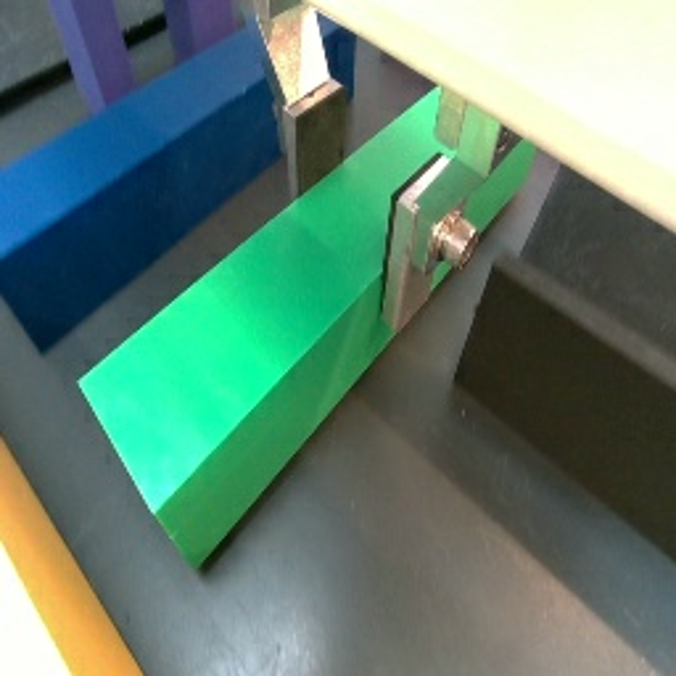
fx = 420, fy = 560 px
I want to know how far the surface at (323, 550) is from the surface at (481, 341).
Answer: About 0.074m, straight-line.
I want to know how far the surface at (249, 59) is from the surface at (289, 611).
Answer: About 0.185m, straight-line.
I want to know how far the surface at (352, 437) is from the surface at (503, 334).
Answer: About 0.058m, straight-line.
distance from camera to the surface at (270, 69)?
Answer: 0.142m or so.
in the picture how much farther away the surface at (352, 437) is than the surface at (289, 611)
Answer: About 0.027m.
I want the one farther from the camera, the surface at (323, 550) or the surface at (249, 59).
Answer: The surface at (249, 59) sits farther back.
